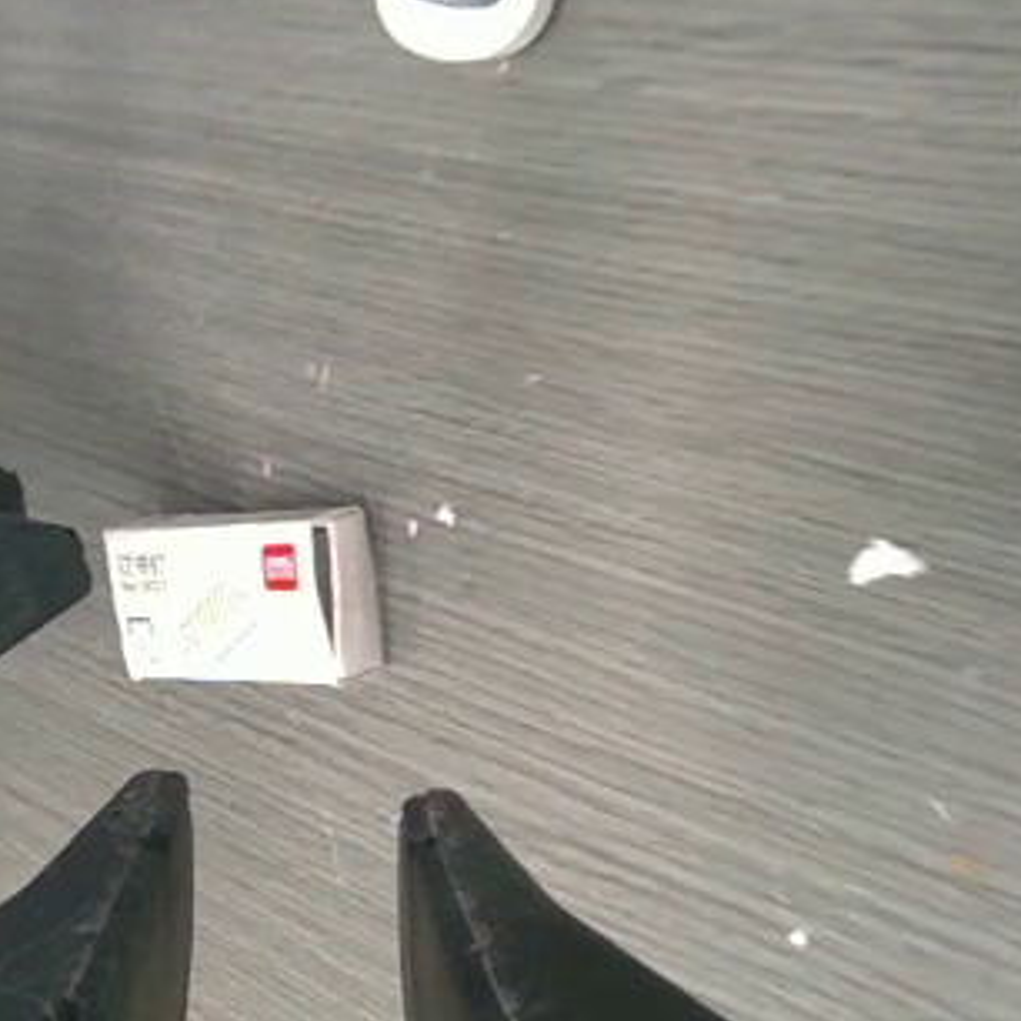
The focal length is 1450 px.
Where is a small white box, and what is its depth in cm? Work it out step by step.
Position in the image: (245, 588)
Opposite edges: (238, 514), (247, 680)
Apparent size = sqrt((247 - 238)^2 + (680 - 514)^2) = 166 px
Physical size: about 3.1 cm
Depth = focal length * physical size / apparent size = 1450 * 3.1 / 166 = 27.1 cm
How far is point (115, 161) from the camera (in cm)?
28.2
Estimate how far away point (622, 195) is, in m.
0.220
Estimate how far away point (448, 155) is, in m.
0.236
